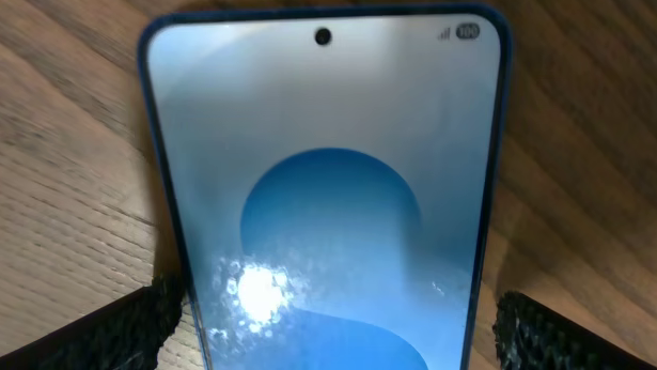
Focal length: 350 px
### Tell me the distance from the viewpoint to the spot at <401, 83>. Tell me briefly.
Estimated at 7.3 centimeters.

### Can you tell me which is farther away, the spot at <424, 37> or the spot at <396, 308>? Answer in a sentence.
I think the spot at <396, 308>.

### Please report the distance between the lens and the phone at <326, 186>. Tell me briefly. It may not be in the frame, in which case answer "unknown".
Around 8.1 centimeters.

